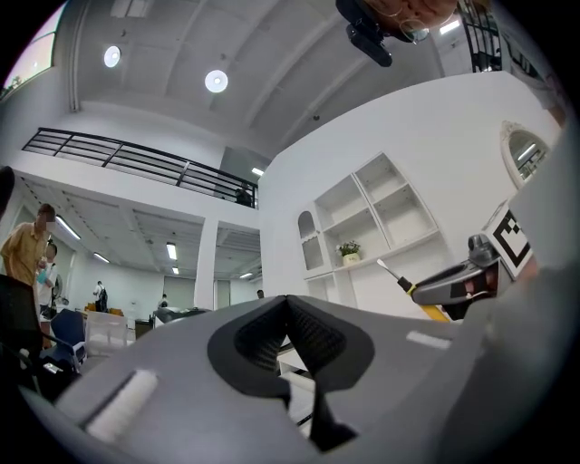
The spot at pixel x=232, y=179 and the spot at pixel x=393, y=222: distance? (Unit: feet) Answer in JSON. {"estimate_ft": 10.4}
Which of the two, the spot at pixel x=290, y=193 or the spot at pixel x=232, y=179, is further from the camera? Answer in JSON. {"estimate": "spot at pixel x=232, y=179"}
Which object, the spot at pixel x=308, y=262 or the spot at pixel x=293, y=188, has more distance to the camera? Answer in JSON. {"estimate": "spot at pixel x=293, y=188"}
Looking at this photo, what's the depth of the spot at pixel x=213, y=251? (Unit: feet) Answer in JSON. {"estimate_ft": 6.0}
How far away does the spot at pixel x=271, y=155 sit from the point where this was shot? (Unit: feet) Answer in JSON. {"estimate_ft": 13.4}
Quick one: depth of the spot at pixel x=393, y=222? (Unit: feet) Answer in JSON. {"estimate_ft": 2.8}
